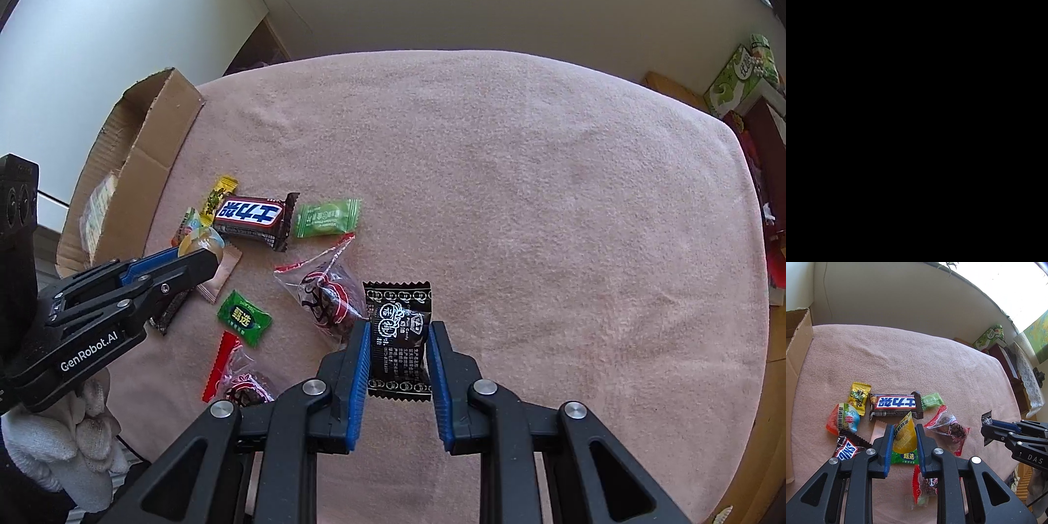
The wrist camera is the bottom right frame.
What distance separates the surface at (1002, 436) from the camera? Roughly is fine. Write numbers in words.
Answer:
one hundred twenty-five millimetres
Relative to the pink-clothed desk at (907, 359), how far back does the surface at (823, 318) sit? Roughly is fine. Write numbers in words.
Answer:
two hundred four millimetres
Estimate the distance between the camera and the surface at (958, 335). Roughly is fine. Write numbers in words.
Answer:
seven hundred seventy-one millimetres
